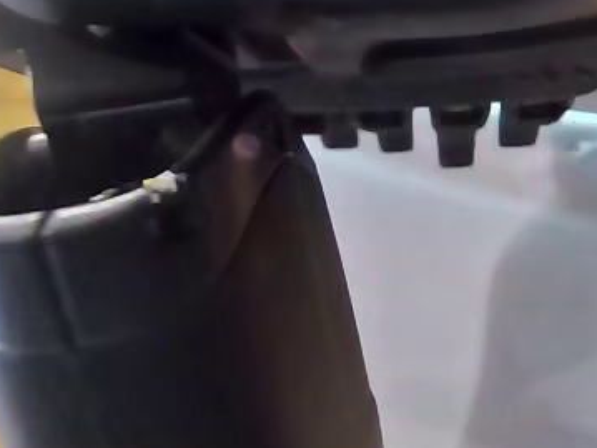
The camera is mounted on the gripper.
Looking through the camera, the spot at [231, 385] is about 5.8 cm away.
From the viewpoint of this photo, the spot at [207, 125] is 6.4 cm away.
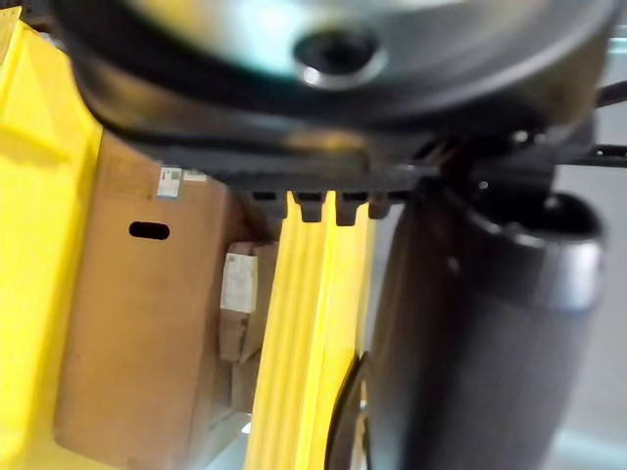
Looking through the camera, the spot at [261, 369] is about 26.2 cm away.
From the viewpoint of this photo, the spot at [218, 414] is 53.8 cm away.
